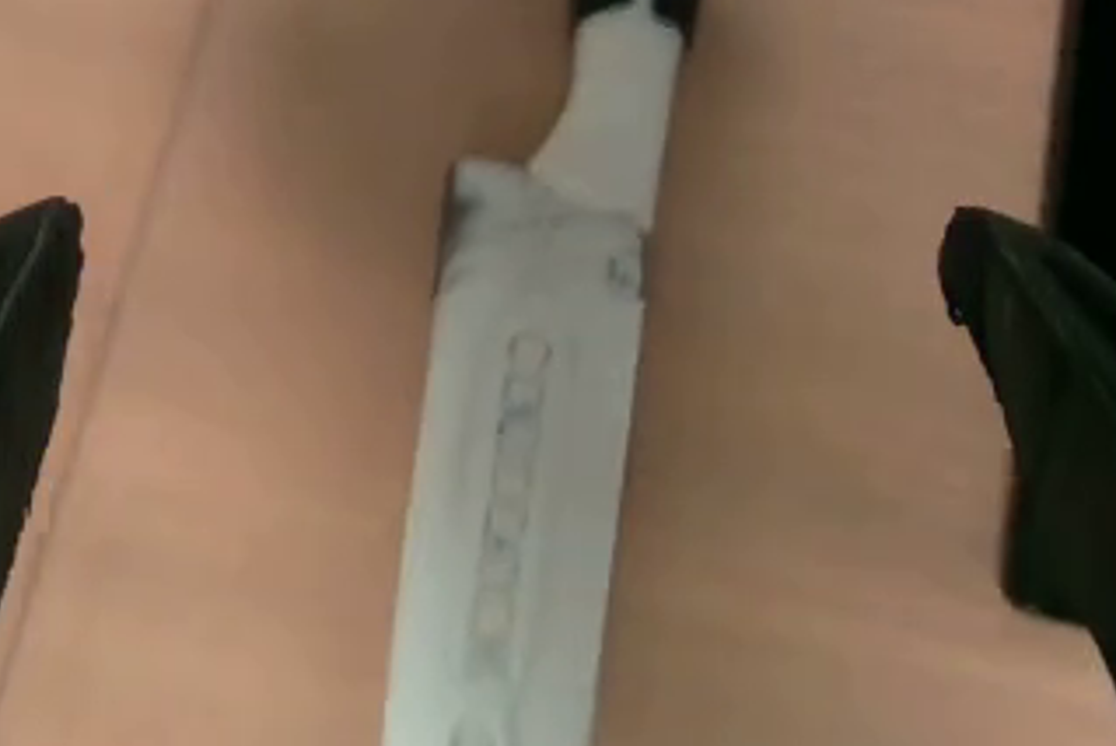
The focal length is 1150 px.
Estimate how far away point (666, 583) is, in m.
0.256
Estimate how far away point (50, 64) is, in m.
0.293
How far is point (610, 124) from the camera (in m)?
0.268
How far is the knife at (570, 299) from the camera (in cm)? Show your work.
Physical span ≈ 4.6 cm
Endpoints: (440, 281), (641, 309)
Span in pixels = √((641 − 440)² + (309 − 281)²) = 203 px
Depth = focal length × physical span ÷ span in pixels = 1150 × 4.6 ÷ 203 = 26.1 cm
